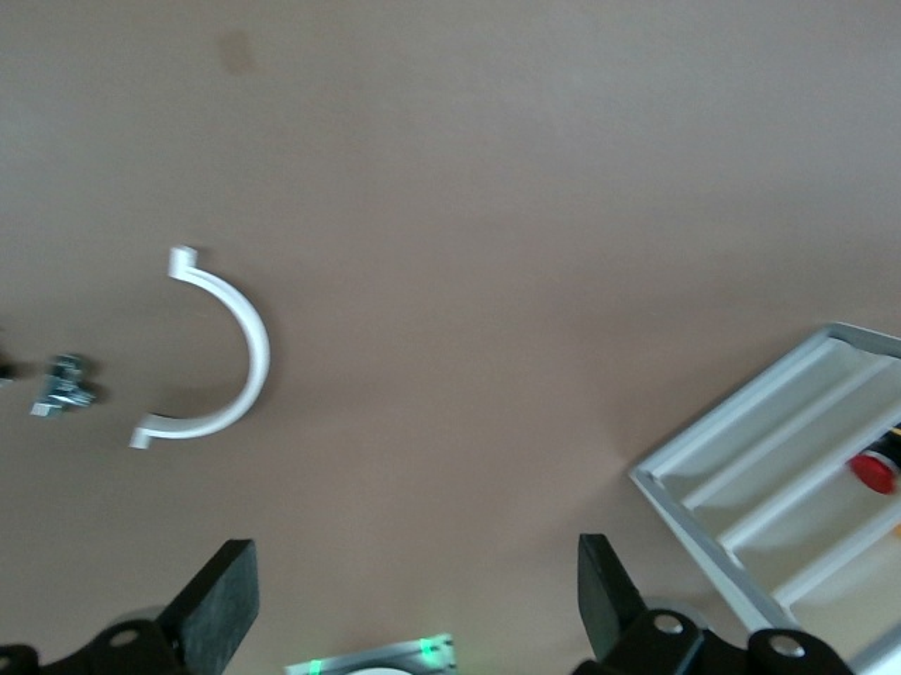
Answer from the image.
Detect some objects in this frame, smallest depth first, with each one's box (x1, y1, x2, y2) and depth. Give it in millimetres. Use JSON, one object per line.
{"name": "white curved plastic part", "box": [131, 246, 270, 449], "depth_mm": 480}
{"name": "metal bracket", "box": [31, 354, 96, 418], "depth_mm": 493}
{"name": "white plastic tray", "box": [632, 323, 901, 674], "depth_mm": 511}

